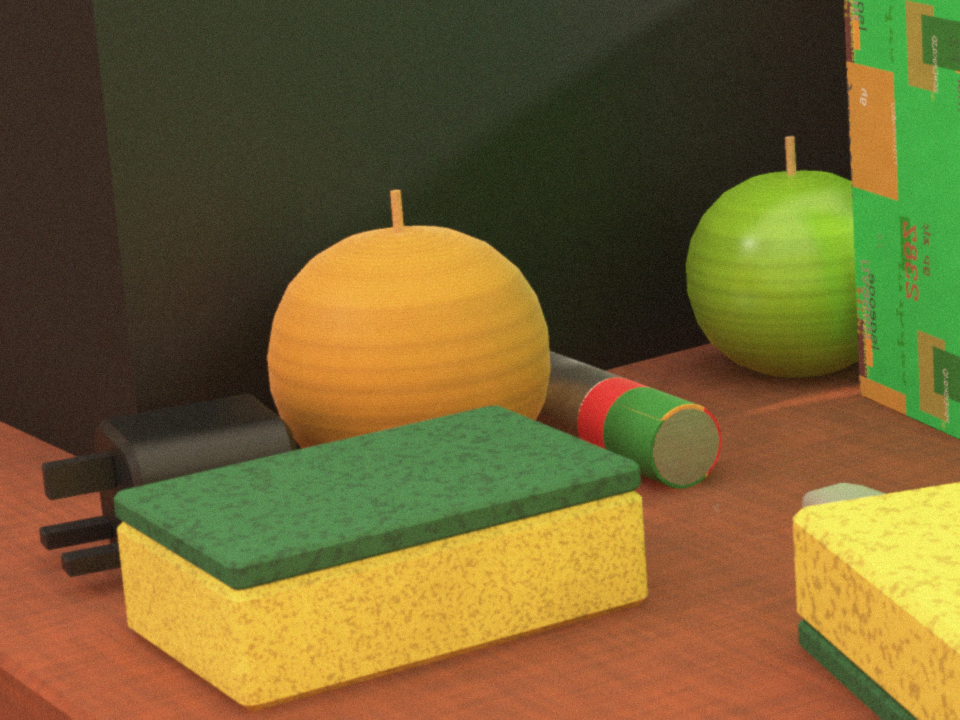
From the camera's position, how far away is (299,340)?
68.5cm

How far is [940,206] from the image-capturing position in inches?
27.73

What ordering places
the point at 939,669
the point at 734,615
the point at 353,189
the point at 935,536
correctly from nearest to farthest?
the point at 939,669 → the point at 935,536 → the point at 734,615 → the point at 353,189

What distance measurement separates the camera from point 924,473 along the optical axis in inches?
27.28

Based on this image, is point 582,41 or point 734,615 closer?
point 734,615

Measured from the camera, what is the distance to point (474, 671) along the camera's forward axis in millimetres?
589

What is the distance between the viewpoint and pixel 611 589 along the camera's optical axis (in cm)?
61.2

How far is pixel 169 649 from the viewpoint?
605mm

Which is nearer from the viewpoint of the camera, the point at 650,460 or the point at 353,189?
the point at 650,460

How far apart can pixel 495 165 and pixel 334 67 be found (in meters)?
0.058

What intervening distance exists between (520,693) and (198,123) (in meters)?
0.206

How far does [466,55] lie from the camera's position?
759 mm

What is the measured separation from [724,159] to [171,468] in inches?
9.13

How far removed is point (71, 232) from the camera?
734mm

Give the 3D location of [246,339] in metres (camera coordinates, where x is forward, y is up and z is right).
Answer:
(0.737, 0.005, -0.060)

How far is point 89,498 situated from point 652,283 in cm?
17.9

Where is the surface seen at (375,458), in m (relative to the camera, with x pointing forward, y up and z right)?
(0.628, -0.022, -0.023)
